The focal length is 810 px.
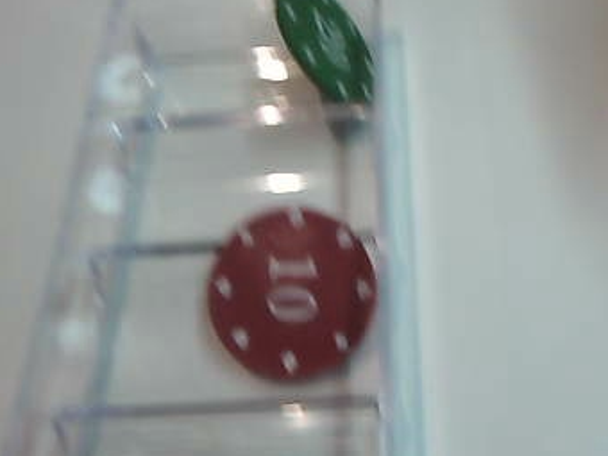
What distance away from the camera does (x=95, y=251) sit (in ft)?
0.713

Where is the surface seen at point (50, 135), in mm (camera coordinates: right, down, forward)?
(-75, -28, 246)

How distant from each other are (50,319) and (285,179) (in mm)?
69

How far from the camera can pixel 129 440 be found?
0.185m

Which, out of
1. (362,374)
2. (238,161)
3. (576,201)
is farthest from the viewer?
(238,161)

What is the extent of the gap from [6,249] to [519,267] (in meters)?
0.135

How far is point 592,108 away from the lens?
0.722ft

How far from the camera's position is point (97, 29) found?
0.890ft

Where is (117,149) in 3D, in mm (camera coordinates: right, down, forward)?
(-54, -23, 237)

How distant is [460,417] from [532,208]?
6.0 cm

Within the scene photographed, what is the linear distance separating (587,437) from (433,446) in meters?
0.033

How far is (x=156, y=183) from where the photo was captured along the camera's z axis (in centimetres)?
22.7

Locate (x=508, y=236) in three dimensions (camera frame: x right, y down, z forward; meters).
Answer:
(0.051, 0.002, 0.200)

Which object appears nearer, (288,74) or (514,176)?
(514,176)

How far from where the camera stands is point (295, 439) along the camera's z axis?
0.178 metres

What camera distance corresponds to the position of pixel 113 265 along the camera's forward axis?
0.213 meters

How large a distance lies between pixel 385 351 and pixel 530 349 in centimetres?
3.3

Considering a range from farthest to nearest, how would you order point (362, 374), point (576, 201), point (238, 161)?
point (238, 161), point (576, 201), point (362, 374)

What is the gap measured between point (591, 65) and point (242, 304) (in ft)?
0.399

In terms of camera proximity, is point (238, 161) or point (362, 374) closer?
point (362, 374)

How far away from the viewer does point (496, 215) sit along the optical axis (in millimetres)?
204

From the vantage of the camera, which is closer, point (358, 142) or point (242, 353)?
point (242, 353)

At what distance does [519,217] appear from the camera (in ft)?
0.667
